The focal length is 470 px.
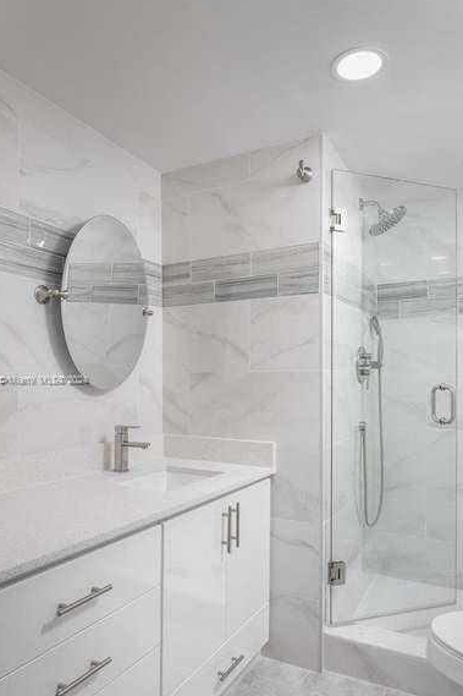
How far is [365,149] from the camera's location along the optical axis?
6.80 feet

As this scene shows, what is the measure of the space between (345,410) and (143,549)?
3.79ft

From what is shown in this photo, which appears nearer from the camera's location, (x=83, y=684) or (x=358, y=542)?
(x=83, y=684)

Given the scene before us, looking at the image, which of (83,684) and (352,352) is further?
(352,352)

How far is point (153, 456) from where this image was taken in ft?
7.01

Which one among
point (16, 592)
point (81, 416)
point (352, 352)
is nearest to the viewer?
point (16, 592)

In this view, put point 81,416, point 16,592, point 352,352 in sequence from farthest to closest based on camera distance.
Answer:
point 352,352
point 81,416
point 16,592

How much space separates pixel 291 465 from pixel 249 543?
362 mm

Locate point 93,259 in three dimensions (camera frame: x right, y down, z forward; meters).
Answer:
(-0.53, -0.34, 1.83)

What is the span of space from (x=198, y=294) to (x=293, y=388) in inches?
25.2

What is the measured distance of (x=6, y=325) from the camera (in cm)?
150

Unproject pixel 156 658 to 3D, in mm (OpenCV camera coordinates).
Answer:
(-204, 848, 1221)

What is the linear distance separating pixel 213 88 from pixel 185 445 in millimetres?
1447

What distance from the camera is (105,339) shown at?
1871 mm

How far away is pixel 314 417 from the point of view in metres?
1.89

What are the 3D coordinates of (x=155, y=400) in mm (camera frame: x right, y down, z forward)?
(-360, 253, 2209)

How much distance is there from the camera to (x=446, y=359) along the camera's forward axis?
2.06 m

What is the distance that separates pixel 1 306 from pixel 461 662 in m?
1.71

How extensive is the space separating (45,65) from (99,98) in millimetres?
213

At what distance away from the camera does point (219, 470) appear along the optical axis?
74.9 inches

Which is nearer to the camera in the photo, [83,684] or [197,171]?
[83,684]

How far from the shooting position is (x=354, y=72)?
157cm

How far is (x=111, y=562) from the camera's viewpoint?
1090mm
